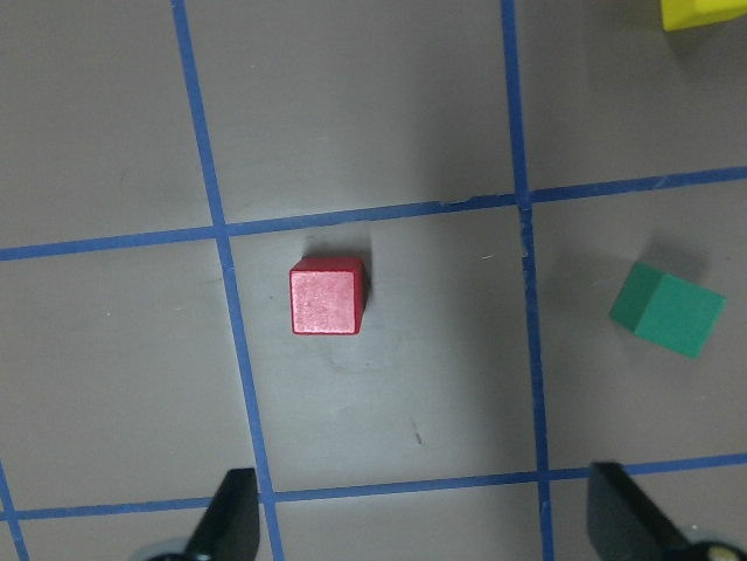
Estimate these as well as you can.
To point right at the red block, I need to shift 0.05 m to the left and 0.03 m up.
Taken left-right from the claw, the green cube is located 0.19 m to the right.
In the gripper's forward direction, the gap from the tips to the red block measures 0.23 m.
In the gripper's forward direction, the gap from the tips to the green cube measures 0.22 m.
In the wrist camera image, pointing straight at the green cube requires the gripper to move up.
